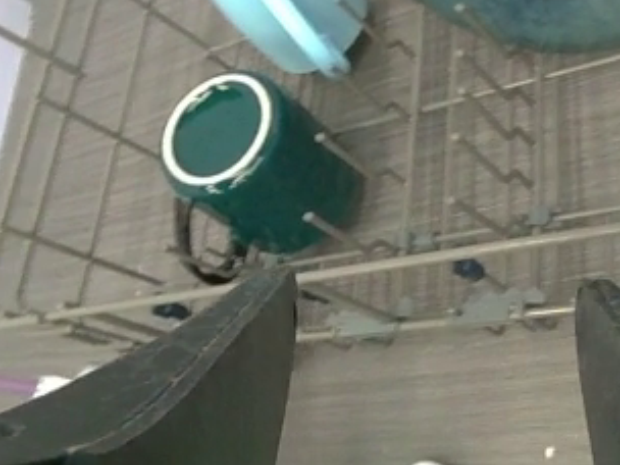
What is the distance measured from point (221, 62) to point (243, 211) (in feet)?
0.799

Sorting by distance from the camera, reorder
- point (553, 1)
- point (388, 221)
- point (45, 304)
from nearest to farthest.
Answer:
1. point (553, 1)
2. point (388, 221)
3. point (45, 304)

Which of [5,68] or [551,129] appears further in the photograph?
[5,68]

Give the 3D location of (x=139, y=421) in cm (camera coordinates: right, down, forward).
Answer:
(-1.6, 1.9, 8.4)

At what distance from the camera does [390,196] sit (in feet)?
1.684

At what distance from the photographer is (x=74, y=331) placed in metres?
0.524

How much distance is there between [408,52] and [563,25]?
0.424ft

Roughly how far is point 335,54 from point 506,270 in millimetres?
174

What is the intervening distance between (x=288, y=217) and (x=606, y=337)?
1.176 ft

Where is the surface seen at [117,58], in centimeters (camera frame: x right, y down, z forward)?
(-17.4, -16.2, 77.2)

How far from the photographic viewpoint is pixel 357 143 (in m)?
0.542

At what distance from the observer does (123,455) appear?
0.076 meters

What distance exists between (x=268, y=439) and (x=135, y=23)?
69.4cm

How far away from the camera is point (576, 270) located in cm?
41.7

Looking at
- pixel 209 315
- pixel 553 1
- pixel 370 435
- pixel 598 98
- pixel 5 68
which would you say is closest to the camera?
pixel 209 315

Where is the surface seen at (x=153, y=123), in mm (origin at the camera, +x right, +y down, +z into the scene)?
(-128, -93, 704)

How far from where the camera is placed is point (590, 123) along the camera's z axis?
438 millimetres

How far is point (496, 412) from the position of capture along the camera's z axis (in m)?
0.424

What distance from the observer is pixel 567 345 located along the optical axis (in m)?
0.409

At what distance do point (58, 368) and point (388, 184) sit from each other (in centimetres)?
32.8

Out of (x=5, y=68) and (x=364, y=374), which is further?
(x=5, y=68)

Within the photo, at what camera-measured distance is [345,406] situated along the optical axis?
490 mm

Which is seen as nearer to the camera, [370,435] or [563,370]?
[563,370]
